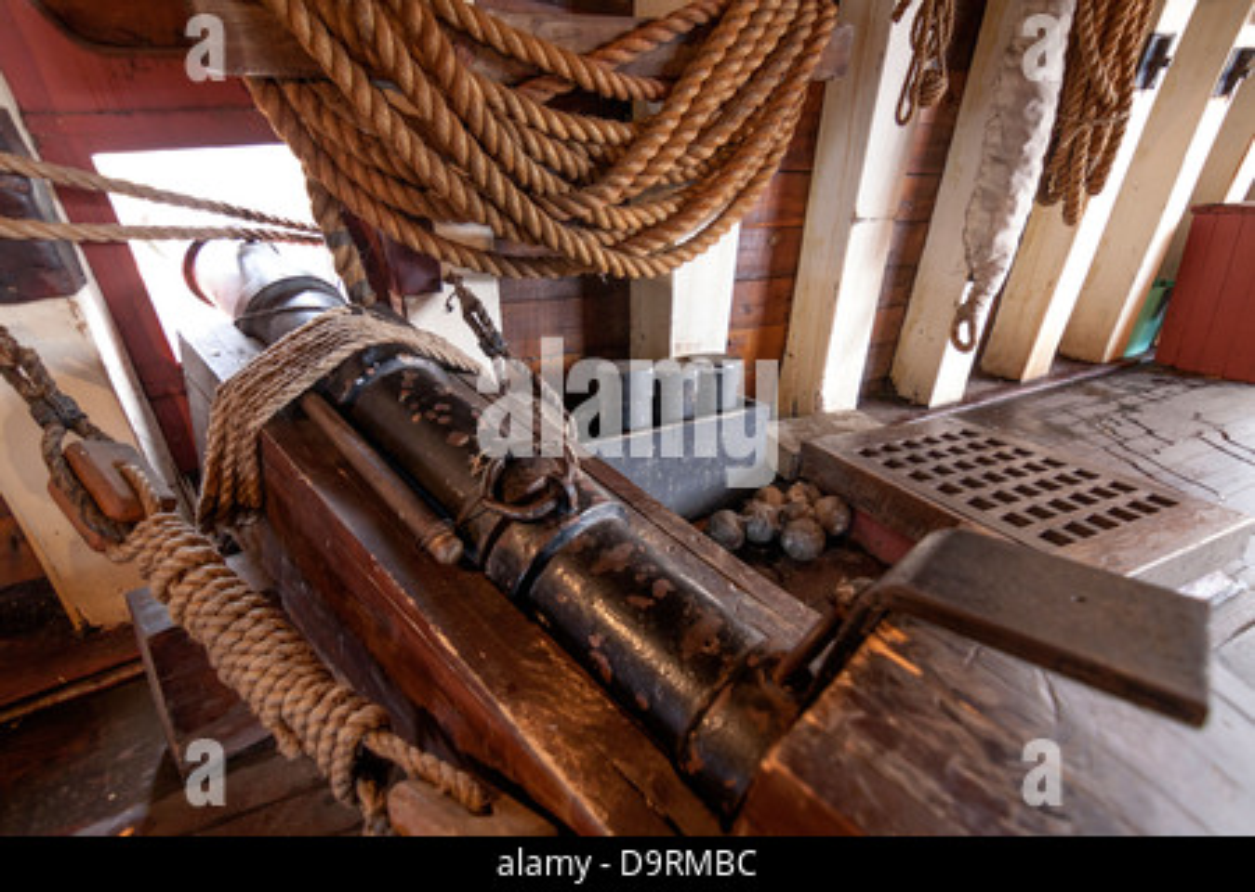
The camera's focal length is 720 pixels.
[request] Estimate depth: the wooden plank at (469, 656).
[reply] It's about 82.1 cm away.
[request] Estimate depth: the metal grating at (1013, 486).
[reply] It's about 200.1 cm away.
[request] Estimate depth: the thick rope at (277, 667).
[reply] It's about 91.6 cm away.
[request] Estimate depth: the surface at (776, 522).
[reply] It's about 206.9 cm away.
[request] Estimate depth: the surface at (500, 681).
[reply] It's about 79.4 cm away.
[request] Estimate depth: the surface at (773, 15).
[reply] It's about 160.3 cm away.
